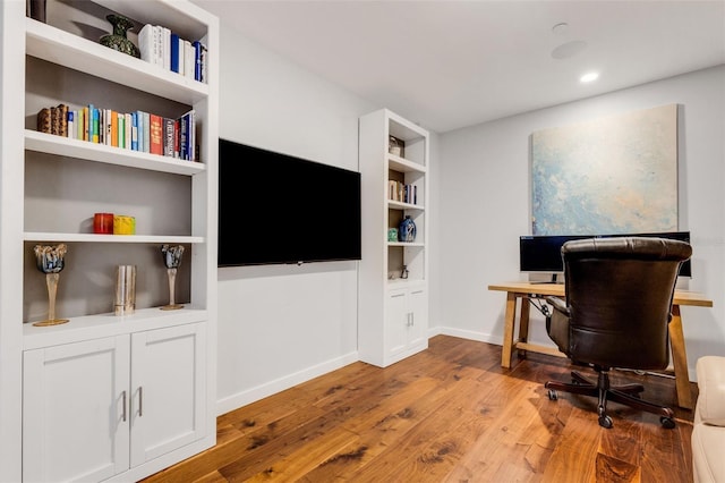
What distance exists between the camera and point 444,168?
436 centimetres

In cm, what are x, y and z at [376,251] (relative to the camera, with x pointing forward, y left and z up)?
(311, -13, -9)

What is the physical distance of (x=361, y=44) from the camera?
8.13 ft

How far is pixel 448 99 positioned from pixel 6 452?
12.3 ft

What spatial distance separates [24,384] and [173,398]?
0.58m

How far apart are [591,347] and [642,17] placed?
208 cm

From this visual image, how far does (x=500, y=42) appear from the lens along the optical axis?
242 cm

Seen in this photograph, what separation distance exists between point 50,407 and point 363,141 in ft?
9.04

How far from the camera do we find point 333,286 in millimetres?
3041

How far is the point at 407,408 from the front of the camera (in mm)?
2275

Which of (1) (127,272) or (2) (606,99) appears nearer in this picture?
(1) (127,272)

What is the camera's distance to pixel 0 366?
1224 mm

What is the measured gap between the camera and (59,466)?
1.37 m

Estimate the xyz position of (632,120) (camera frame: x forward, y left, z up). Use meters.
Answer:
(3.05, -2.41, 1.08)

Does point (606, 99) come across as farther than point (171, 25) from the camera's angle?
Yes

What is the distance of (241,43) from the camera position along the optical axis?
236cm

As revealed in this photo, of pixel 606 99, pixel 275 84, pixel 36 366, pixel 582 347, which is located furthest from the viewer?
pixel 606 99

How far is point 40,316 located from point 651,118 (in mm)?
4437

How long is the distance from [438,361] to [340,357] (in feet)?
3.10

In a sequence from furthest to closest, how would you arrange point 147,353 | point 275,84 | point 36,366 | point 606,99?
point 606,99
point 275,84
point 147,353
point 36,366

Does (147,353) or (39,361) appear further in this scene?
(147,353)

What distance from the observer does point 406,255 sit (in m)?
3.76

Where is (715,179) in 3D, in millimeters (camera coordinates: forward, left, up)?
(2736, -2824, 494)
